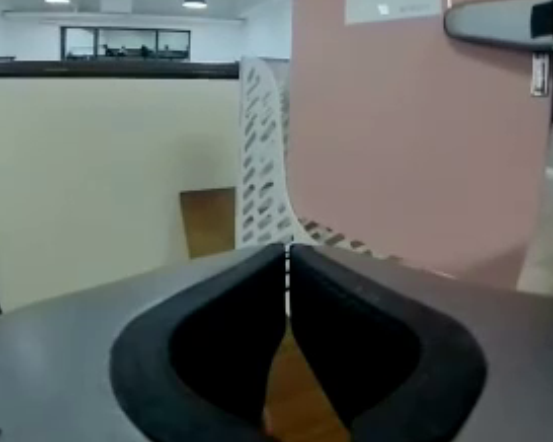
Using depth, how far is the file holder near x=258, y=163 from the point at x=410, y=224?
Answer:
19.9 cm
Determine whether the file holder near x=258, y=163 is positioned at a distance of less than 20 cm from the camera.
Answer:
No
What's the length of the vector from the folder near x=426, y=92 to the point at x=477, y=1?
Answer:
7.4 cm
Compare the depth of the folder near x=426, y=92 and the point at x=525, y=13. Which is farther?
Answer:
The folder near x=426, y=92
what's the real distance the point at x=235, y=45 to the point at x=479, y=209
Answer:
553.7 cm
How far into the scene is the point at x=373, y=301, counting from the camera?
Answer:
8.1 cm
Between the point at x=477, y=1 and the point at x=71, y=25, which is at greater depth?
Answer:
The point at x=71, y=25
